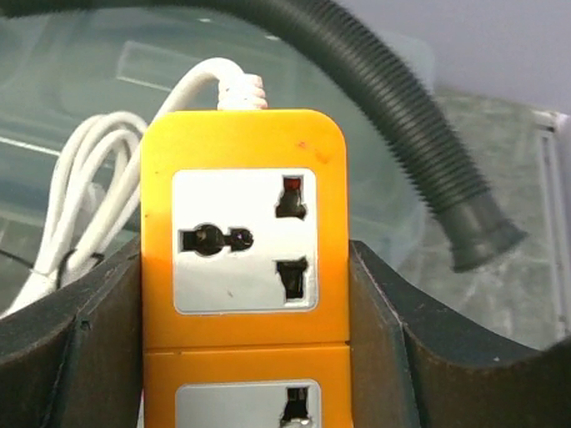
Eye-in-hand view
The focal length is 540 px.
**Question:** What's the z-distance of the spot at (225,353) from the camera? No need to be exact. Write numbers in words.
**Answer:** twelve centimetres

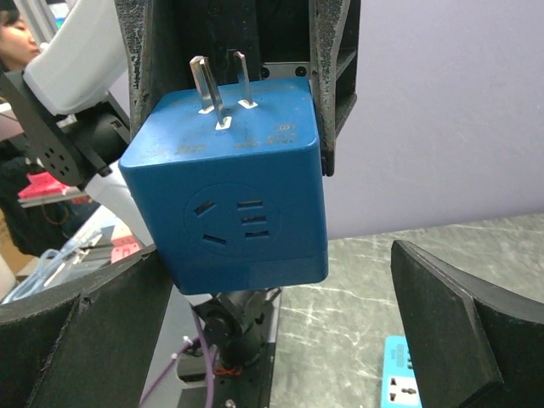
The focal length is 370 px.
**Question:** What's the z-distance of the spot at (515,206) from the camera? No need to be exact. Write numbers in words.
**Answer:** seventy centimetres

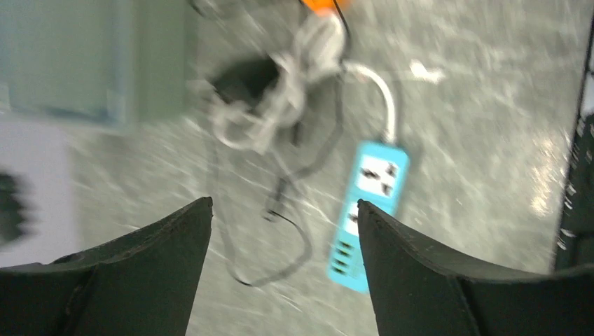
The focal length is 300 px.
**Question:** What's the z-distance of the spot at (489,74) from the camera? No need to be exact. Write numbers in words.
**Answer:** twenty-seven centimetres

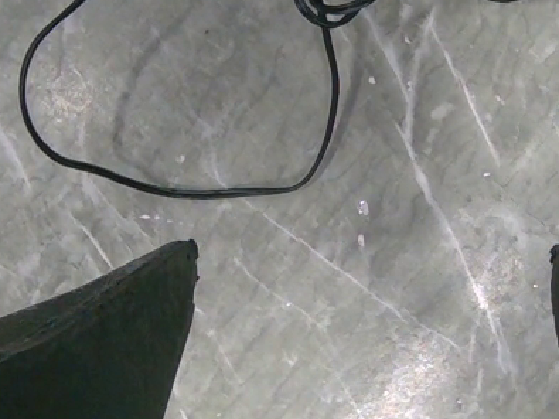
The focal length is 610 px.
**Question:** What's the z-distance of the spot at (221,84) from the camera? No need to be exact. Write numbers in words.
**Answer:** twenty-four centimetres

